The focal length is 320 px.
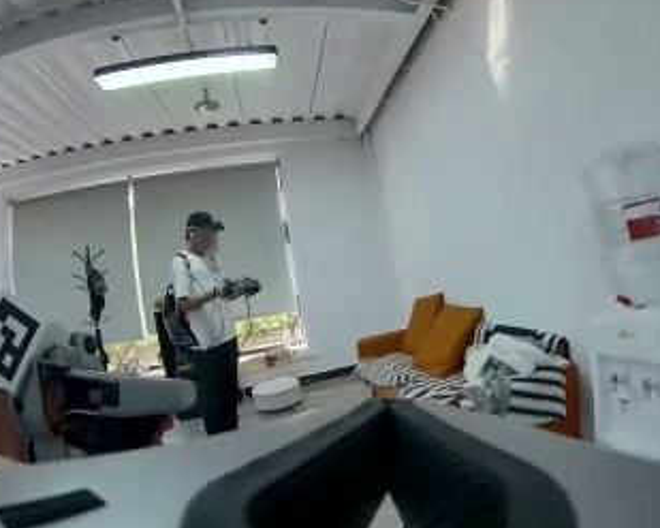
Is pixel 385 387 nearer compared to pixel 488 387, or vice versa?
pixel 488 387

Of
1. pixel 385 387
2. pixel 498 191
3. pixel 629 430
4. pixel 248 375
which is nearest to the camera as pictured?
pixel 629 430

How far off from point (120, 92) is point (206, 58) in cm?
124.9

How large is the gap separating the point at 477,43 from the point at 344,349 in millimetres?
2989

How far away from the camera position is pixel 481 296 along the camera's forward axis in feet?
6.116

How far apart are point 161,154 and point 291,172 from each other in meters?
1.422

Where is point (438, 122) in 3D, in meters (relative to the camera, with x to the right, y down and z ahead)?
(0.738, -0.986, 2.025)

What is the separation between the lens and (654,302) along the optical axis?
604mm

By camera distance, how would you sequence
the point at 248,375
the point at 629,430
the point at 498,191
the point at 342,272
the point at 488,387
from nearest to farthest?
the point at 629,430, the point at 488,387, the point at 498,191, the point at 248,375, the point at 342,272

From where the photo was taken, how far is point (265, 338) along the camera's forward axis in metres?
3.475

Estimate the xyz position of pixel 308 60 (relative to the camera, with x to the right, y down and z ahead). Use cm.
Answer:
(-22.7, -164.7, 237.6)

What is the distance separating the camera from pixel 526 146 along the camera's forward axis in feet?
4.161

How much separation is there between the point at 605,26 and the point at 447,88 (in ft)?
3.889

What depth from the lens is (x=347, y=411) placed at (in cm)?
10.2

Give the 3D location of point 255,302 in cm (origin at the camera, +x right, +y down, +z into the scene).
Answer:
(-79.4, 40.9, 346.6)

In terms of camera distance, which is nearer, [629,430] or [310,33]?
[629,430]

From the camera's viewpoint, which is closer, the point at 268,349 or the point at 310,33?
the point at 310,33

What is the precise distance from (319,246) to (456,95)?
211.2 cm

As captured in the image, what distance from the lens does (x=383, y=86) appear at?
2580 mm

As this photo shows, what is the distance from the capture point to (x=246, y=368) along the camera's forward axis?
10.332ft

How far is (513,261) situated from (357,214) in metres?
2.161

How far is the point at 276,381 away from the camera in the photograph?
116.29 inches

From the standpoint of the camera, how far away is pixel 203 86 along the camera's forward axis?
2.239 meters
